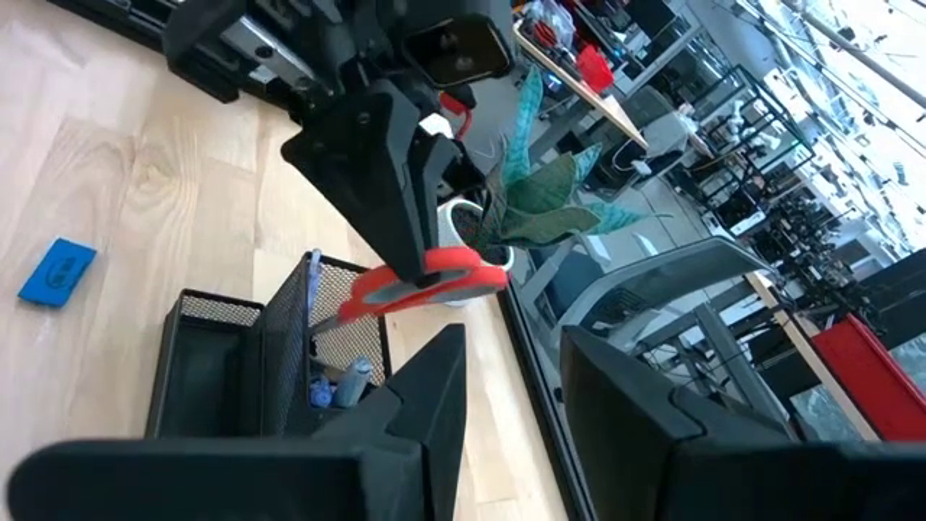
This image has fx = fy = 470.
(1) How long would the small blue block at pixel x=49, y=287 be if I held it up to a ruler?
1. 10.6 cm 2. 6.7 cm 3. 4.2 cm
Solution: 3
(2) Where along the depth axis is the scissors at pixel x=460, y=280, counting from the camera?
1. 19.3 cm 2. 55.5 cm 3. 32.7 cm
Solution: 1
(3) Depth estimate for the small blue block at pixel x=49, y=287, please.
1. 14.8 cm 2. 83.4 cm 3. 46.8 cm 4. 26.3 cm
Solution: 4
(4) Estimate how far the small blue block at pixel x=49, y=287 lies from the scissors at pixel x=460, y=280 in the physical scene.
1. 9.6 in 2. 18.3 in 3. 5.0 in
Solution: 1
